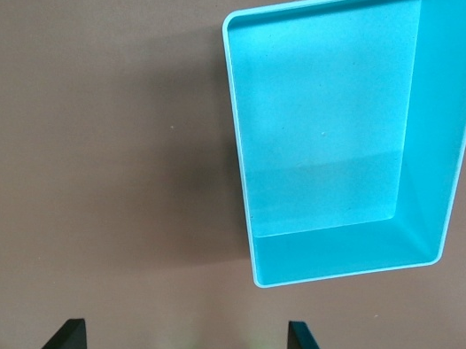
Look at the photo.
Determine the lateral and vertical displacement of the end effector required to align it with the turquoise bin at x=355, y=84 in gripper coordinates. Move 19.0 centimetres right and 17.8 centimetres up.
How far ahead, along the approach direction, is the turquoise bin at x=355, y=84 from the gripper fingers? Roughly 27.9 centimetres.
